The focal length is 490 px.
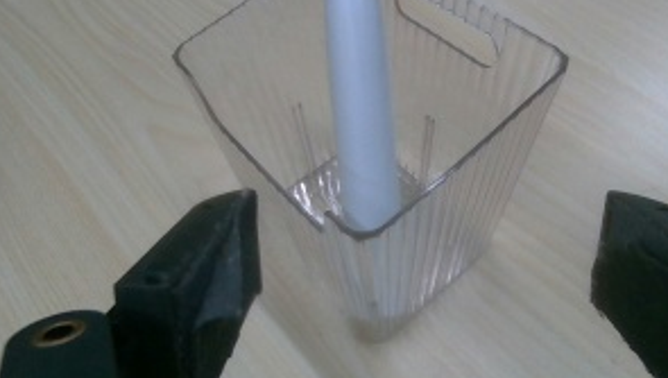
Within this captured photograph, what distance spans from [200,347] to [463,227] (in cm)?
12.4

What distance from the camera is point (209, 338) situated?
7.7cm

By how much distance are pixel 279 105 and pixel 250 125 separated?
0.054 ft

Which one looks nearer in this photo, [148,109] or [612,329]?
[612,329]

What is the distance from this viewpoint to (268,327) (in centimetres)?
22.8

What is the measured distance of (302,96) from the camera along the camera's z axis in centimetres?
23.1

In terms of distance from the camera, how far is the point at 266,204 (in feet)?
0.684

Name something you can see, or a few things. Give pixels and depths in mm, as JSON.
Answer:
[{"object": "toothbrush handle", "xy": [361, 107], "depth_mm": 186}, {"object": "cup", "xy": [447, 195], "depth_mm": 141}]

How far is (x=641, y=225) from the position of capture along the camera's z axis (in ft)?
0.261

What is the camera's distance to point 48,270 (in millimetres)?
257

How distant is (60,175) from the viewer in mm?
290

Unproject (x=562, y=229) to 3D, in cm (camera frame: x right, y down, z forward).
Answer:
(11.6, 2.1, 23.8)

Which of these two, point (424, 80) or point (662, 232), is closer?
point (662, 232)

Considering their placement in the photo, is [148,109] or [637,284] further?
[148,109]

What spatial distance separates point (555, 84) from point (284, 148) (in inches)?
5.36

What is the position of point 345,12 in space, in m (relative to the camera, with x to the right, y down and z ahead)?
(0.005, -0.066, 0.183)

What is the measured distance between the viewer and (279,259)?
246 millimetres

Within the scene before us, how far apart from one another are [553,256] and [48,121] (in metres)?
0.301
